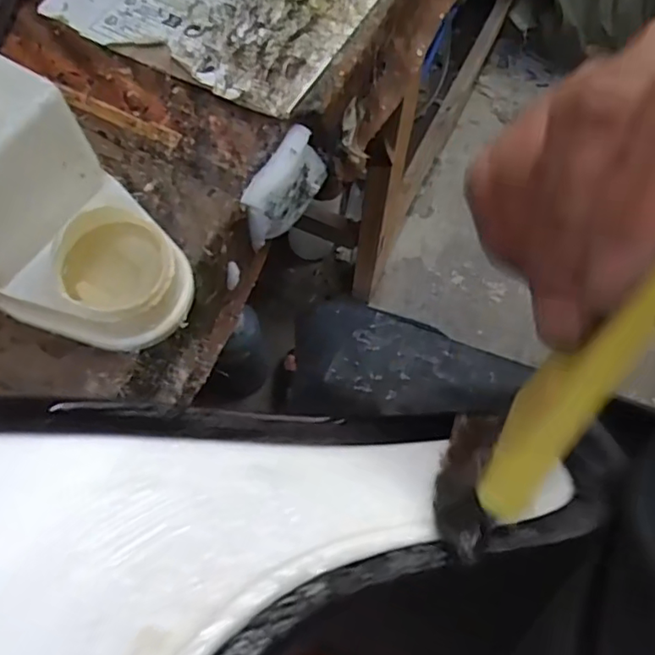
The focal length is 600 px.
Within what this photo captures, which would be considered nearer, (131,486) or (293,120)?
(131,486)

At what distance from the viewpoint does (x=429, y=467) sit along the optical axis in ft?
0.414

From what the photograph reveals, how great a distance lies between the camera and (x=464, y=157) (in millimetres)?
1303

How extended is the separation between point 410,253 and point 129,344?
0.898 metres

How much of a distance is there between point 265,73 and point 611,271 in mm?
412

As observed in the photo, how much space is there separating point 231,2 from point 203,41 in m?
0.050

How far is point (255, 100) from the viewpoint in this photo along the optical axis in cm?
45.4

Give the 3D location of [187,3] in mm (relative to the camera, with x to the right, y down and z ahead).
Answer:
(-116, -269, 500)

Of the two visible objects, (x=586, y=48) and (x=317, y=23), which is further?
(x=586, y=48)

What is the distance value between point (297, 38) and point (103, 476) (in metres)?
0.462

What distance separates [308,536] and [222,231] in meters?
0.345

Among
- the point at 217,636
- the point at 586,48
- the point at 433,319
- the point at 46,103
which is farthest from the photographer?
the point at 586,48

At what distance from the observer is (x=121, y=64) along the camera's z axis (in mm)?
475

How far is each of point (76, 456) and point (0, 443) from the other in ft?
0.038

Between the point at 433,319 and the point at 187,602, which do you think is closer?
the point at 187,602

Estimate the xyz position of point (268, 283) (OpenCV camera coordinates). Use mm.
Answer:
(-115, -86, 1182)

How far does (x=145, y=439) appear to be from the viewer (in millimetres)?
105

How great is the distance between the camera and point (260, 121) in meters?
0.451

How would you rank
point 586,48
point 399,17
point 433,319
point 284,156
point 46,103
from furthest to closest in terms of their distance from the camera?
1. point 586,48
2. point 433,319
3. point 399,17
4. point 284,156
5. point 46,103

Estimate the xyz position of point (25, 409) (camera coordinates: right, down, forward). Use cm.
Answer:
(-5.1, 1.4, 10.1)

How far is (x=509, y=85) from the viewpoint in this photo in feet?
4.481

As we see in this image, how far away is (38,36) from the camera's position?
483mm

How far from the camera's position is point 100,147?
444 millimetres
